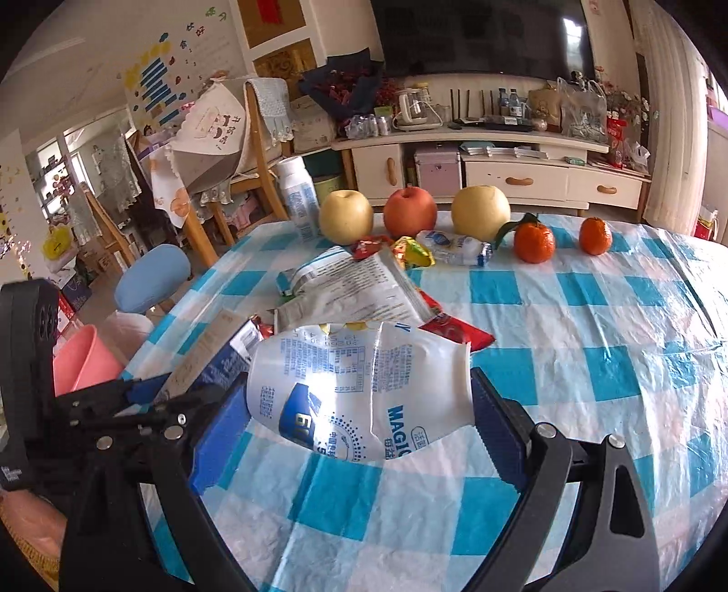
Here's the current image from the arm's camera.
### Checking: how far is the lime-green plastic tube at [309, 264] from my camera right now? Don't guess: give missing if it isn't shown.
missing

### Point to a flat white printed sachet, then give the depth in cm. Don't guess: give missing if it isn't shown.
[355, 291], 25.5 cm

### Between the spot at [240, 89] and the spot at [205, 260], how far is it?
91.8 cm

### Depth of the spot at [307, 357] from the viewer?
10.7 cm

